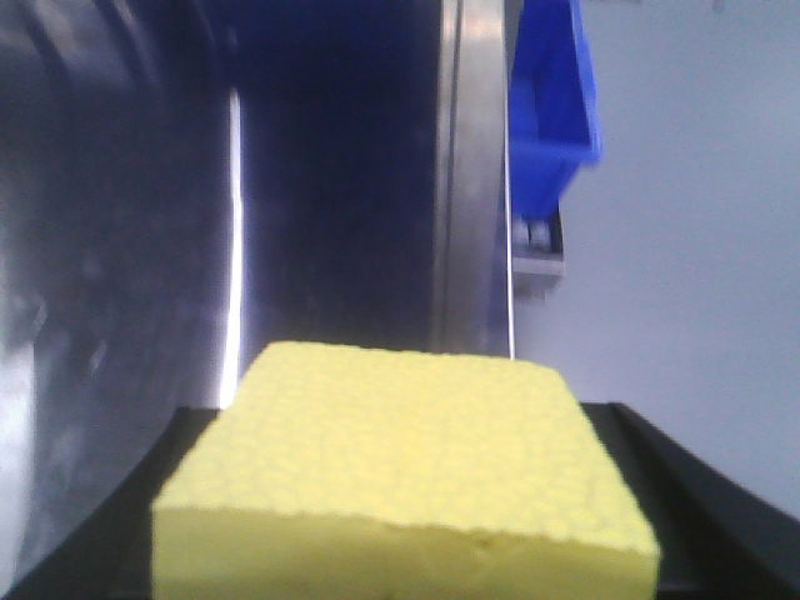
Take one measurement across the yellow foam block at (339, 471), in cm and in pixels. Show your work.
Real size ≈ 5.6 cm
Edges: (178, 471), (616, 471)
Size in the image = 616 - 178 = 438 px
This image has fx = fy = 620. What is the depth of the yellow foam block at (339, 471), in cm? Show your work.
Distance from the camera = focal length × real size / size in the image = 620 × 5.6 / 438 = 7.9 cm
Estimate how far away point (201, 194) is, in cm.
32.8
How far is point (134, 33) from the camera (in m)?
0.389
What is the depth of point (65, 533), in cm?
24.0
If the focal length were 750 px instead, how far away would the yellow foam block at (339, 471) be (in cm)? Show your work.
Distance from the camera = focal length × real size / size in the image = 750 × 5.6 / 438 = 9.6 cm
